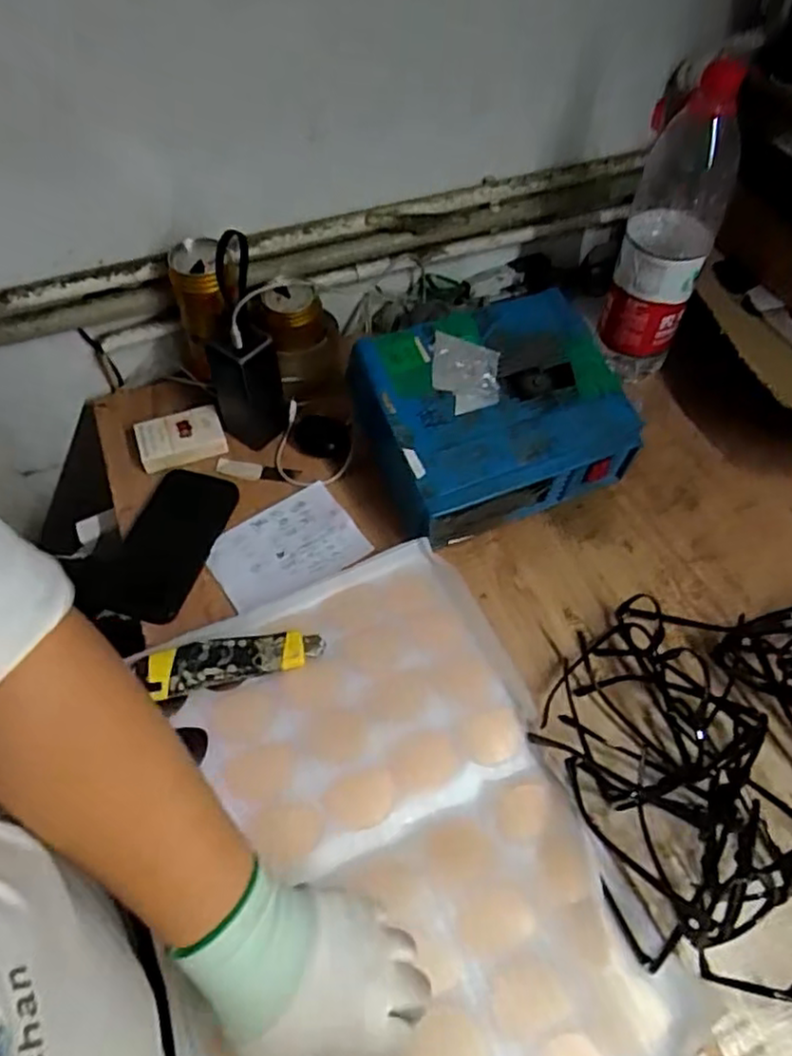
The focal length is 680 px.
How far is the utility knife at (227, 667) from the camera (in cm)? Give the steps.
Edges: (142, 683), (319, 635)
True span across the line of sight ≈ 15.2 cm
Span in pixels = sqrt((319 - 142)^2 + (683 - 635)^2) = 183 px
Depth = focal length * true span / span in pixels = 680 * 15.2 / 183 = 56.5 cm
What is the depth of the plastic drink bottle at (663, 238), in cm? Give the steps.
Edges: (728, 57), (624, 378)
True span across the line of sight ≈ 34.8 cm
Span in pixels = sqrt((728 - 624)^2 + (378 - 57)^2) = 337 px
Depth = focal length * true span / span in pixels = 680 * 34.8 / 337 = 70.2 cm
